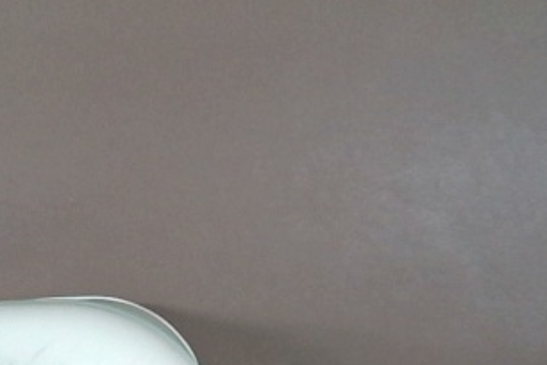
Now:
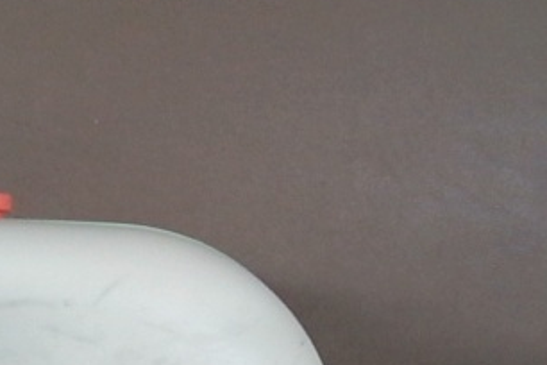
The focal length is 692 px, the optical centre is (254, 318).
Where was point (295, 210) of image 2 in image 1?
[242, 259]
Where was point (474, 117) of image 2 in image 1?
[391, 168]
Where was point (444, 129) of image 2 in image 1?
[365, 181]
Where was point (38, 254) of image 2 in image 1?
out of view
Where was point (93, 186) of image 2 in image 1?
[72, 252]
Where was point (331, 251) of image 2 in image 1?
[275, 291]
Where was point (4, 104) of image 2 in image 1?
out of view
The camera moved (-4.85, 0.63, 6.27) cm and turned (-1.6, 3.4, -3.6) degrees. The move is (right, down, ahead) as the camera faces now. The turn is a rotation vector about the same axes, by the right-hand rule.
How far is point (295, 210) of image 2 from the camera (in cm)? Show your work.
Match in image 1: (242, 259)
Lens distortion: small
Without the rotation = (242, 259) rotated by (1.6, -3.4, 3.6) degrees = (205, 237)
Disparity in x = 205 - 295 = -90 px
Pixels from centre = 205 - 254 = -49 px
Depth = (focal length * move right - pixels from centre * move ahead) / disparity = (692 * (-4.85) - (-49) * 6.27) / (-90) = (-3356.2 - (-307.23)) / (-90) = -3048.97 / (-90) = 33.9 cm
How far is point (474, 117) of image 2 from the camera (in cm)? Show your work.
Match in image 1: (391, 168)
Lens distortion: small
Without the rotation = (391, 168) rotated by (1.6, -3.4, 3.6) degrees = (359, 157)
Disparity in x = 359 - 474 = -115 px
Pixels from centre = 359 - 254 = 105 px
Depth = (focal length * move right - pixels from centre * move ahead) / disparity = (692 * (-4.85) - 105 * 6.27) / (-115) = (-3356.2 - 658.35) / (-115) = -4014.55 / (-115) = 34.9 cm
